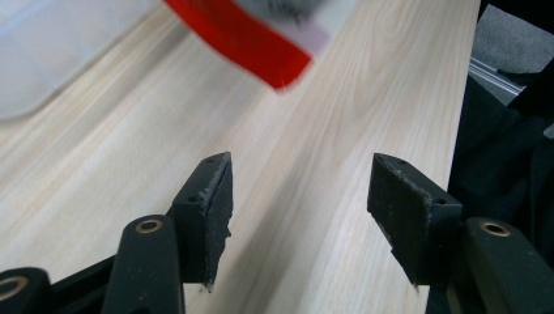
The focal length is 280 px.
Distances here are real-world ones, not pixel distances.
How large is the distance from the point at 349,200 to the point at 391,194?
79 mm

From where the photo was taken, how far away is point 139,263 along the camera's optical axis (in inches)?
2.19

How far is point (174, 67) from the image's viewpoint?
0.589ft

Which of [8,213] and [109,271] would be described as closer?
[109,271]

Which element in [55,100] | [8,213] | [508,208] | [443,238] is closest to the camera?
[443,238]

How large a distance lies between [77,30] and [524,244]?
196mm

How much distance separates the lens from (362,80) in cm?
20.3

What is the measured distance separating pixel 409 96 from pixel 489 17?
1825 millimetres

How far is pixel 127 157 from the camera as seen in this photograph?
0.493 feet

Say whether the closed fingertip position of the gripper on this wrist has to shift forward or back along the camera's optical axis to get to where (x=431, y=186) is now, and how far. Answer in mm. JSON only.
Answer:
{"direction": "back", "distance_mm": 38}

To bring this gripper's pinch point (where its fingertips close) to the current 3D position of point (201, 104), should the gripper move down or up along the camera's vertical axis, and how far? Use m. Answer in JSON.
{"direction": "up", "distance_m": 0.040}

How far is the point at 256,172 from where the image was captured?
160 mm

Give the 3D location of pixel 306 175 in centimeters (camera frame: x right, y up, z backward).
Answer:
(1.7, -1.1, -16.5)

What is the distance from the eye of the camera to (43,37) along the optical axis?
129 mm

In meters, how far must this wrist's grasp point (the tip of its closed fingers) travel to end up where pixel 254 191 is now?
0.05

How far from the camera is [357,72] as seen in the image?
0.675 feet

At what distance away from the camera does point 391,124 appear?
19.1 centimetres

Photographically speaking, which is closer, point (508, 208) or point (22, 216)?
point (22, 216)

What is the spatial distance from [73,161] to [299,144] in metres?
0.12

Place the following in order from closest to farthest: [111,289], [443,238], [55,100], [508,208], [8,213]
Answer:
[111,289] → [443,238] → [8,213] → [55,100] → [508,208]

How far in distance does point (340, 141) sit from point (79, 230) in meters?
0.15

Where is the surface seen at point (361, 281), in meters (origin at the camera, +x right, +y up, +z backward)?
(0.043, -0.064, -0.145)

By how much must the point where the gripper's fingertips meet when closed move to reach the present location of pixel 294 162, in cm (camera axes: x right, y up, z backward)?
(0.1, 0.4, -5.3)

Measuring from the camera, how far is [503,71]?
4.364 feet

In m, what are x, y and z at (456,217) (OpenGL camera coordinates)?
(0.044, -0.015, -0.069)

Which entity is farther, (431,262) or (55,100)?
(55,100)

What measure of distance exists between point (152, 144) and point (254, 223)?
0.07m
